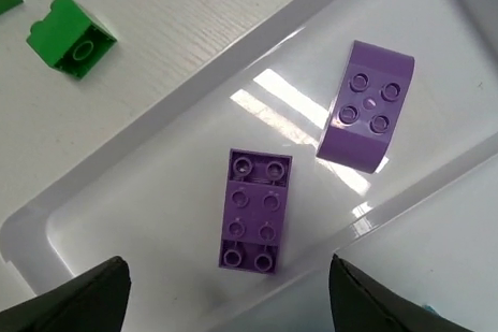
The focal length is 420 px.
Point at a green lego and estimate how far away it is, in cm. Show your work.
Position in the image: (68, 40)
Edges: (45, 18), (95, 63)
Size in the image = sqrt((95 - 45)**2 + (63 - 18)**2) = 67 px
Real size ~ 3.4 cm
Distance = focal length * real size / size in the image = 420 * 3.4 / 67 = 21.3 cm
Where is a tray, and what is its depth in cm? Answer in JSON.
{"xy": [495, 107], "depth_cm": 21.8}
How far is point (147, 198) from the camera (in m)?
0.244
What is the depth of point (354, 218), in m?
0.231
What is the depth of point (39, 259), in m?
0.238
